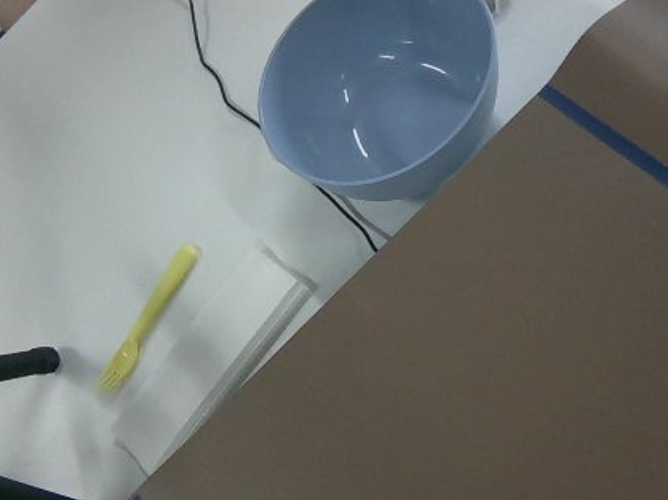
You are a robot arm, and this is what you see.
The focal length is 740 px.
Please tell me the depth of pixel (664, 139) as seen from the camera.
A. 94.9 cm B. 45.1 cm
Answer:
B
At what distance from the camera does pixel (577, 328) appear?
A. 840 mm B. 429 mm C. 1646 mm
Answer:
B
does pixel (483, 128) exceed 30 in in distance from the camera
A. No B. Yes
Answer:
A
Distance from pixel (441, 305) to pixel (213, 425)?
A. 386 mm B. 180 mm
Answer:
B
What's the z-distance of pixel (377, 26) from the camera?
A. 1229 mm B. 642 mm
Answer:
B
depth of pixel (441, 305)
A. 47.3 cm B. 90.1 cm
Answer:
A
